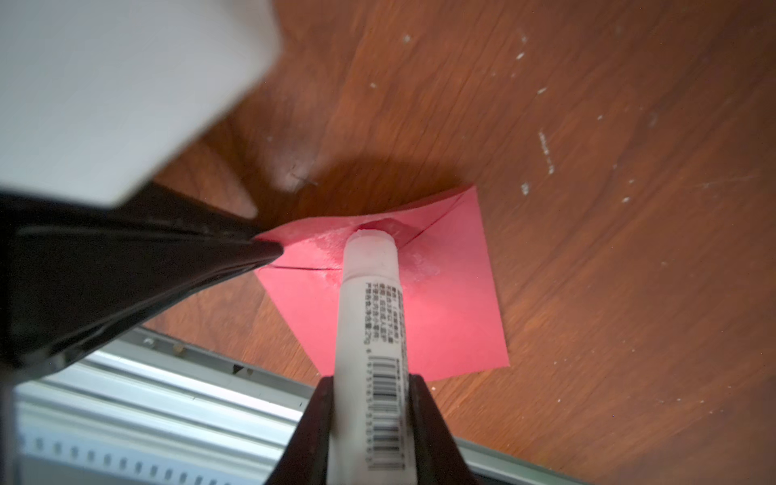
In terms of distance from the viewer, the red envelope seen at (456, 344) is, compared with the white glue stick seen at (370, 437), farther.
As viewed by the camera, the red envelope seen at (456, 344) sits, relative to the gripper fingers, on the right.
